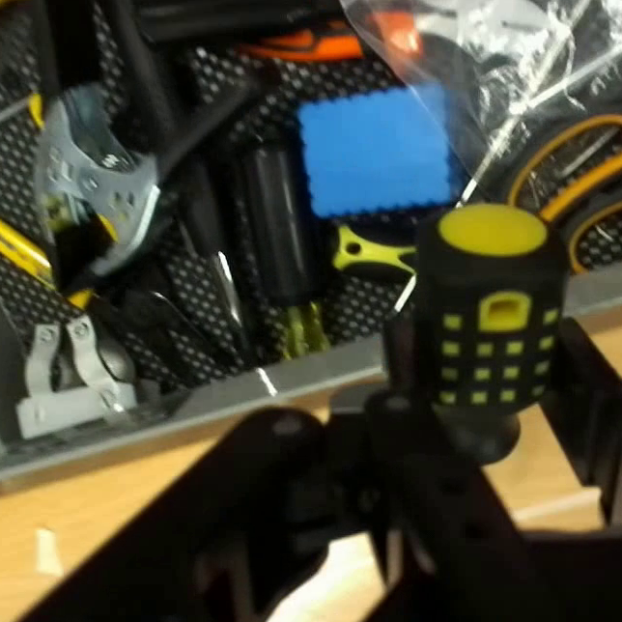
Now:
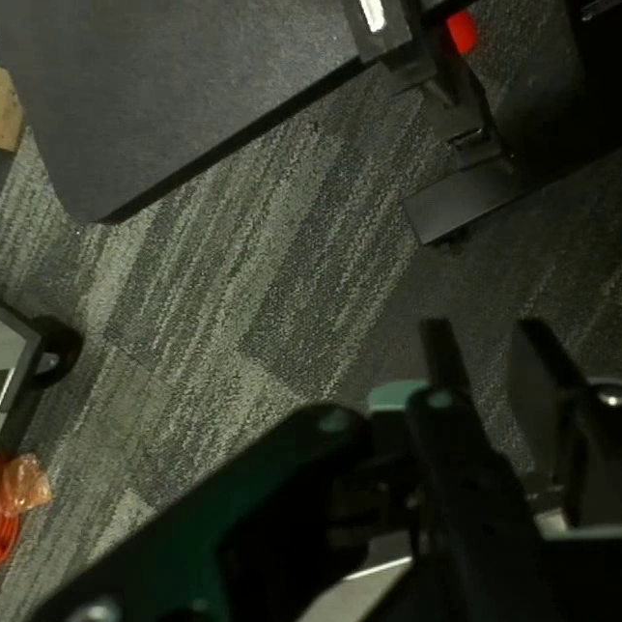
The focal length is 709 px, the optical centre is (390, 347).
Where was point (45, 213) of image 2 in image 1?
out of view
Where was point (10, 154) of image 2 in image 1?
out of view
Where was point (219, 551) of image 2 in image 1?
on the gripper
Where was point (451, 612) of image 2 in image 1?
on the gripper
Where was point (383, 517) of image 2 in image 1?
on the gripper
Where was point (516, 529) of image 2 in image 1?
on the gripper
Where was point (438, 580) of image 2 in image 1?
on the gripper
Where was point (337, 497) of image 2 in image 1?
on the gripper
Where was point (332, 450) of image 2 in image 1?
on the gripper
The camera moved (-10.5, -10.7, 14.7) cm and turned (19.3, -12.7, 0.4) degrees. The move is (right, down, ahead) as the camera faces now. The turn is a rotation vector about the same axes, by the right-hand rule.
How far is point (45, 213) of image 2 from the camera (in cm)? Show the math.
In image 1: out of view, so can't triangulate
Depth ≈ 124.6 cm
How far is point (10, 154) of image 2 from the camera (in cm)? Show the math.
In image 1: out of view, so can't triangulate
Depth ≈ 128.0 cm
